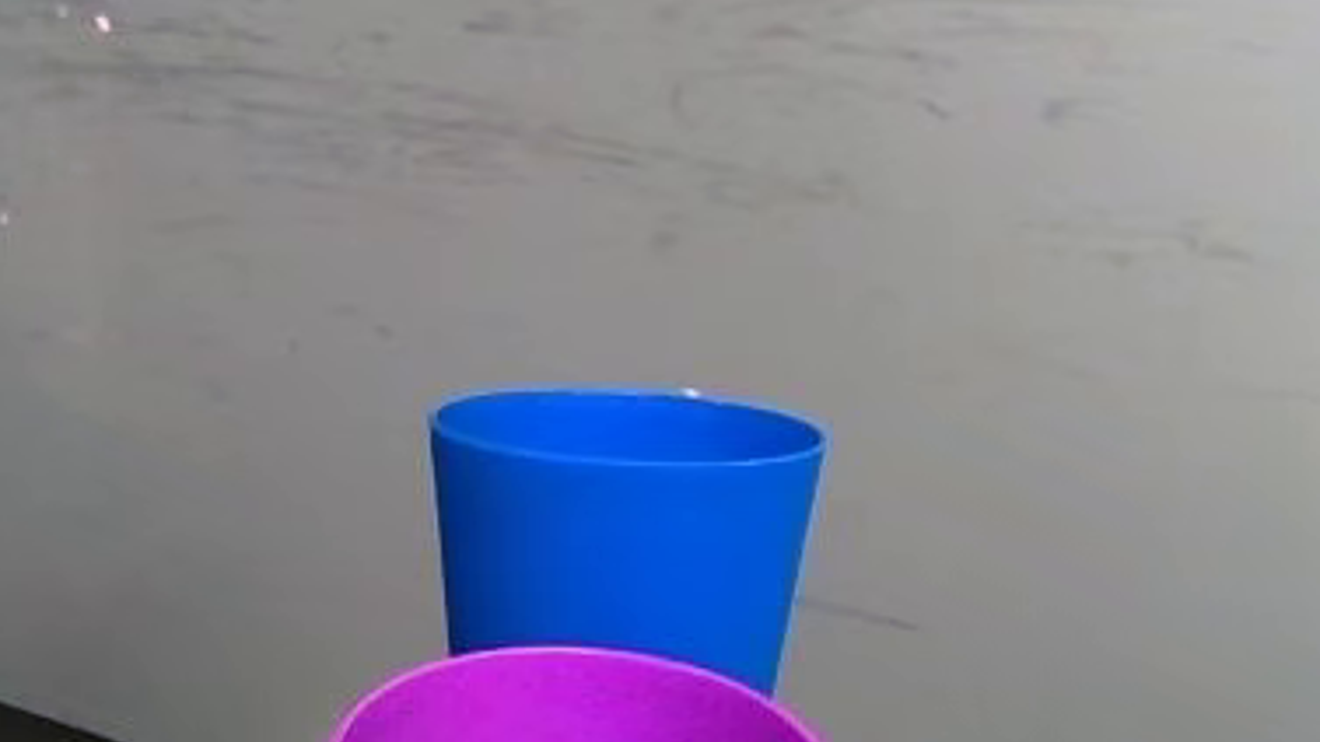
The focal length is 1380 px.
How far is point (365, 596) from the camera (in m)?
0.734
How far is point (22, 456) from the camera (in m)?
0.826
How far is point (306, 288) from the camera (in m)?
0.687
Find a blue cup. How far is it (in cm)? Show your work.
Location: (628, 523)
Edges: (436, 506), (804, 552)
Size in the image = √((804 − 436)² + (552 − 506)²) = 371 px
Actual size ≈ 6.2 cm
Distance = focal length × actual size ÷ size in the image = 1380 × 6.2 ÷ 371 = 23.1 cm
